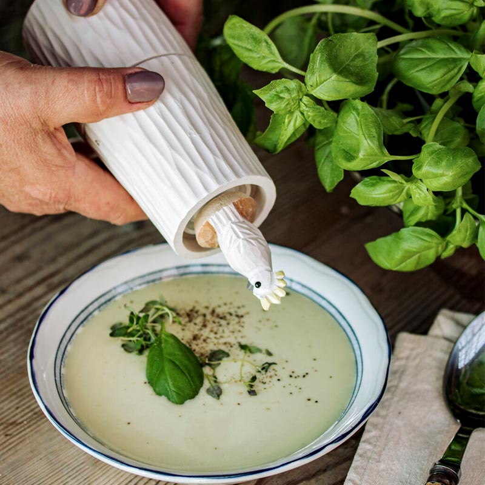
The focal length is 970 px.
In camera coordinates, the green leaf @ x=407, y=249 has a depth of 55.6 centimeters.
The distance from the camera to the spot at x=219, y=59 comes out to 64.9 centimeters.
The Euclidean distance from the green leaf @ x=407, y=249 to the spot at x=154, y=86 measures 17.0 centimeters.
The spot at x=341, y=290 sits 60.3 centimeters from the camera.
